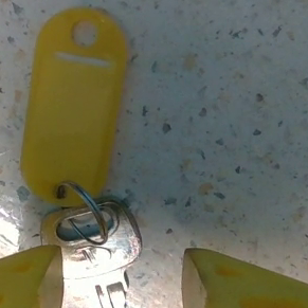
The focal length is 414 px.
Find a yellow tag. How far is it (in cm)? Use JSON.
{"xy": [75, 103], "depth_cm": 9.9}
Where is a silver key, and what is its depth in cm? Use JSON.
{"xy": [94, 240], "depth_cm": 10.7}
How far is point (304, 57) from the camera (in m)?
0.10
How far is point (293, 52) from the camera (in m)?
0.10
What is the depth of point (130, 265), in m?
0.11
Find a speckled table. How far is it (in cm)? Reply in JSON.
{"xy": [307, 24], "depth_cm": 9.5}
